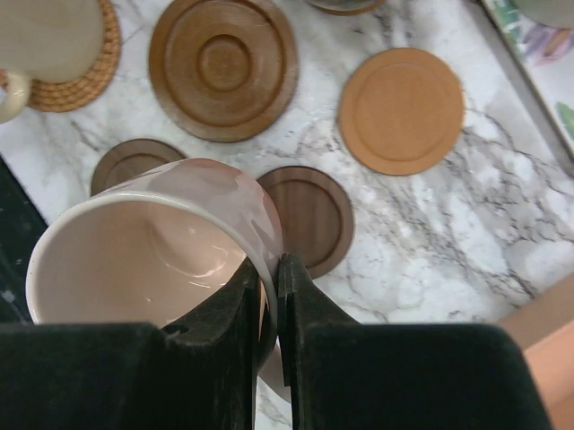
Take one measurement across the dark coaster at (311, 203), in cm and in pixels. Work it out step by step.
Actual span ≈ 8.2 cm
Edges: (294, 166), (333, 267)
Span in the image = √((333 − 294)² + (267 − 166)²) = 108 px
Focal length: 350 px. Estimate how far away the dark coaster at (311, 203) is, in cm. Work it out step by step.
Depth = focal length × actual span ÷ span in the image = 350 × 8.2 ÷ 108 = 26.6 cm
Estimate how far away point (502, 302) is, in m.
0.277
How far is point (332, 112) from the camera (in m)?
0.262
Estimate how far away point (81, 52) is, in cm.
24.5
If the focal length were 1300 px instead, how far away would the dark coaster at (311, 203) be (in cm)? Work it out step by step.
Depth = focal length × actual span ÷ span in the image = 1300 × 8.2 ÷ 108 = 98.7 cm
